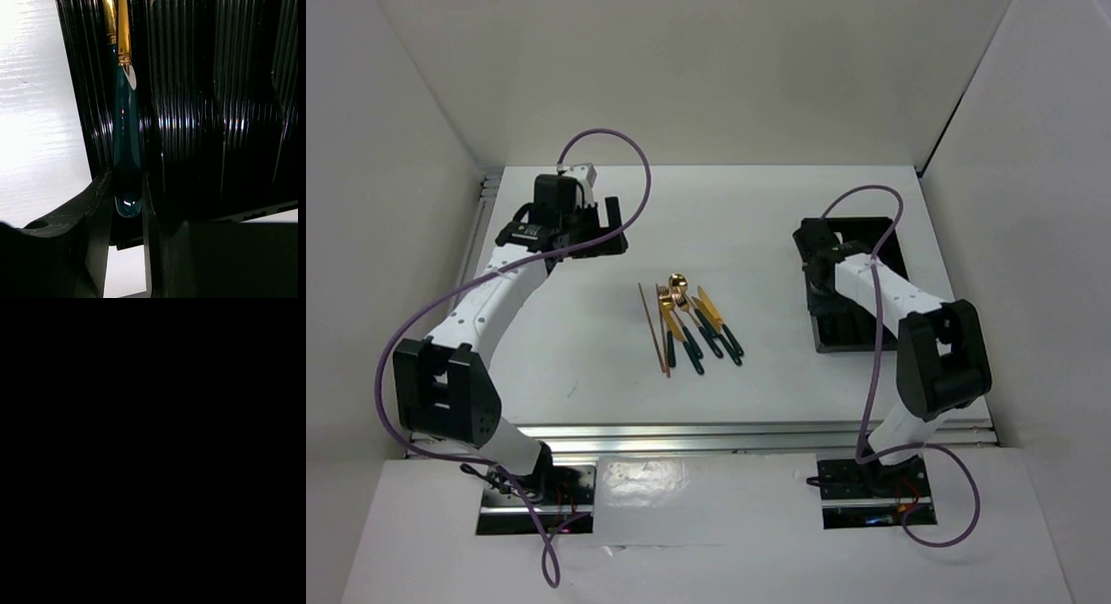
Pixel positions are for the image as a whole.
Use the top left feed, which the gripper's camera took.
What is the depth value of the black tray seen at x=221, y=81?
About 183 millimetres
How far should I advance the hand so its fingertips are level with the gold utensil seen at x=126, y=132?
About 8 millimetres
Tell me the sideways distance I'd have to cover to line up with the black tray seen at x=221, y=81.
Right 62 millimetres
